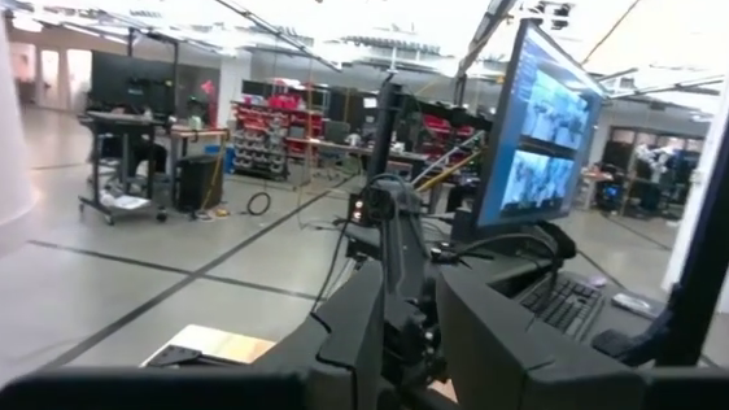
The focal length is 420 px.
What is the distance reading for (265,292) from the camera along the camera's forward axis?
9.645 ft

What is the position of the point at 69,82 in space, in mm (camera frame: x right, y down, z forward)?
(-3339, -1388, 4773)

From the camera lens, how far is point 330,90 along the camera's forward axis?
18.200ft

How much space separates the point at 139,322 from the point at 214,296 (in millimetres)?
498

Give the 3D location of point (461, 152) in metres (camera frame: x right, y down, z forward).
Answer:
(0.264, -0.143, 1.142)

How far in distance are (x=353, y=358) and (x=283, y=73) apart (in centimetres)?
581.2

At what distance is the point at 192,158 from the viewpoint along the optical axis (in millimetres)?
4388

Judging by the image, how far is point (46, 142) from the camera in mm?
4654

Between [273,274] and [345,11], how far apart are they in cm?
343.1

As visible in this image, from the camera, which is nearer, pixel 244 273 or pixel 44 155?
pixel 244 273

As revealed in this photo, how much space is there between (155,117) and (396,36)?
289.7 centimetres

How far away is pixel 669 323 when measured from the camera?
0.517 m

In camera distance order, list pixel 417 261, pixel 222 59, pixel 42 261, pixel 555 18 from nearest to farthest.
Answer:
pixel 417 261 → pixel 42 261 → pixel 555 18 → pixel 222 59

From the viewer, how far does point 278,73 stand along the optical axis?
216.51 inches

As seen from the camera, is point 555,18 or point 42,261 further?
point 555,18

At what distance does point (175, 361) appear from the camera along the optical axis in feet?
2.232

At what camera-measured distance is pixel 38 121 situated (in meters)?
4.634

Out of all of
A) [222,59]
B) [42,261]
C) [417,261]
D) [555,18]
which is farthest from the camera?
[222,59]

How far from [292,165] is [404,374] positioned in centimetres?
568.5

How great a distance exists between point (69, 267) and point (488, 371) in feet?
11.578

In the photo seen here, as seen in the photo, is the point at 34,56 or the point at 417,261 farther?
the point at 34,56

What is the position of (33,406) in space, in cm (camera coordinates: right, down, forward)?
(-2.9, 1.7, 3.6)

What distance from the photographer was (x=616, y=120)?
202.81 inches
